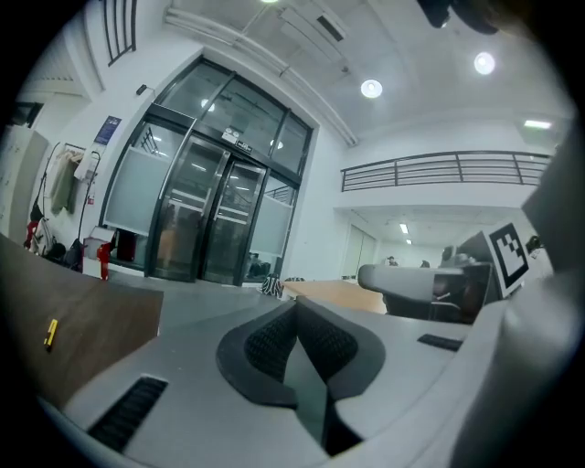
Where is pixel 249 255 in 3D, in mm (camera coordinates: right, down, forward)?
(-851, 458, 2588)

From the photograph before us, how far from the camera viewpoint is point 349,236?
4.265m

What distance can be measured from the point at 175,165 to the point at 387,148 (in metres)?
4.464

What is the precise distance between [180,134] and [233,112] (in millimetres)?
1109

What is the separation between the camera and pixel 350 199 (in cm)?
325.7

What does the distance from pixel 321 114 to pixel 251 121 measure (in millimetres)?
1815

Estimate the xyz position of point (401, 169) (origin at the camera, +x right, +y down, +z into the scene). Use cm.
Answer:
(239.7, -139.1, 245.9)

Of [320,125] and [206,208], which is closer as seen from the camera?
[206,208]

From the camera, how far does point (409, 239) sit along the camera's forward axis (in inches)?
181.11

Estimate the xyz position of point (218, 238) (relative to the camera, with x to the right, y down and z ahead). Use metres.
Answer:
(-1.284, 0.106, 2.197)

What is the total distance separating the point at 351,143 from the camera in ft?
11.689

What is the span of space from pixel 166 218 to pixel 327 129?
4200 mm

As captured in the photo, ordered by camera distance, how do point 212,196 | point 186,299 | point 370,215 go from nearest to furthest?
point 186,299 → point 212,196 → point 370,215

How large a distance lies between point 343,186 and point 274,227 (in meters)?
2.234

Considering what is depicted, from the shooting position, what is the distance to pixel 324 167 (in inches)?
128.85

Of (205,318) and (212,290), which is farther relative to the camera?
(212,290)

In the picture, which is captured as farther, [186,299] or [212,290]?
[212,290]

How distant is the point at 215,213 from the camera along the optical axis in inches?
83.52

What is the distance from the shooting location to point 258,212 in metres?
2.555

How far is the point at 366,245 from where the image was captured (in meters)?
5.252

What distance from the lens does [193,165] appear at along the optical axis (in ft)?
5.869

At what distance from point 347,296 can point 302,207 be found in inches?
87.98

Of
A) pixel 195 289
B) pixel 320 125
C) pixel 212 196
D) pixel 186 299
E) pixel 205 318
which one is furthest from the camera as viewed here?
pixel 320 125
